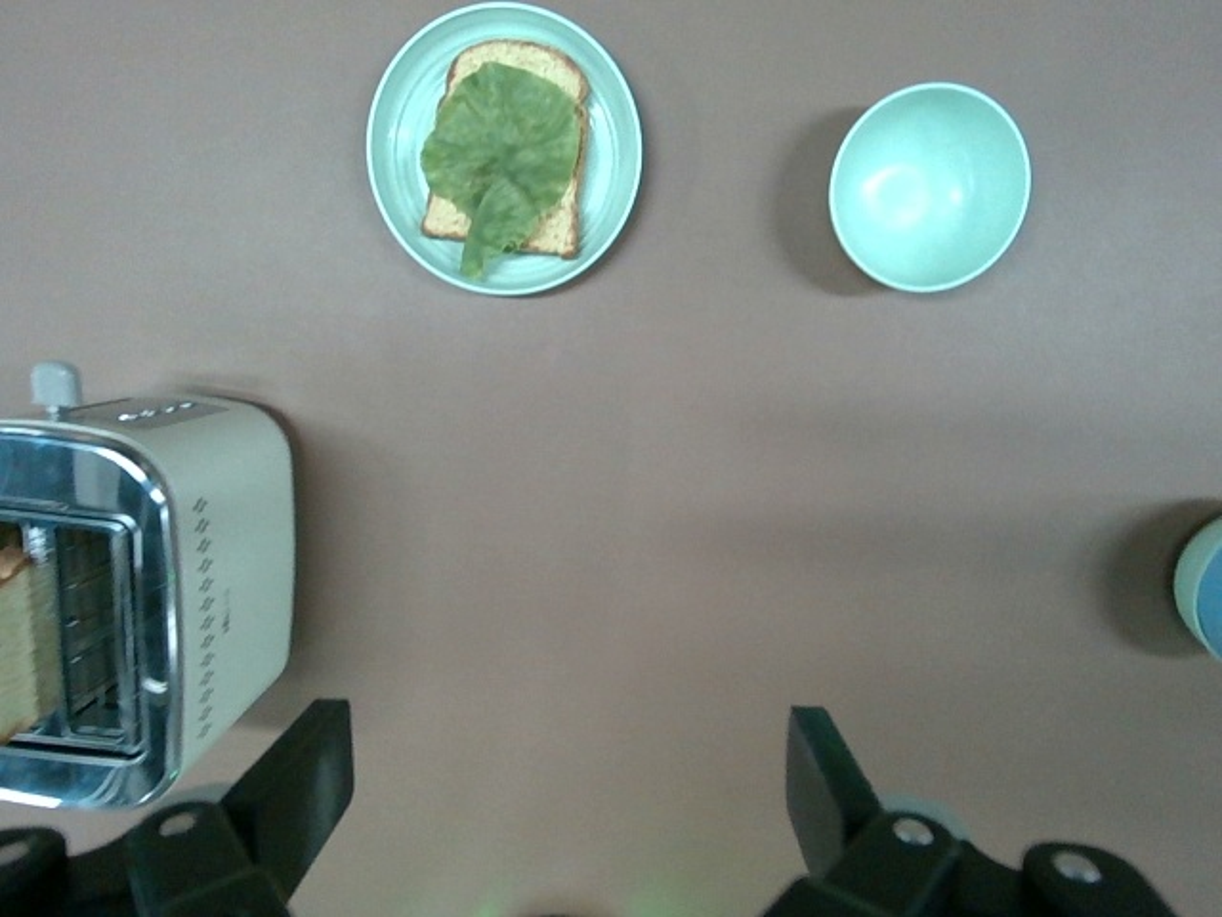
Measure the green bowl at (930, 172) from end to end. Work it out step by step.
Real size ≈ 13.6 cm
Opposite edges: (861, 117), (999, 255)
Size in the image = √((999 - 861)² + (255 - 117)²) = 195 px
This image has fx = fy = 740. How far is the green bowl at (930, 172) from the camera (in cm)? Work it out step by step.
Depth = focal length × real size / size in the image = 740 × 13.6 / 195 = 51.6 cm
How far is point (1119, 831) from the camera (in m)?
0.65
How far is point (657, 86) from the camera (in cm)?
54.5
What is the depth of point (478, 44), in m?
0.53
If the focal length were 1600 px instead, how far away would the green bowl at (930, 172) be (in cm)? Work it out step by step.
Depth = focal length × real size / size in the image = 1600 × 13.6 / 195 = 111.6 cm
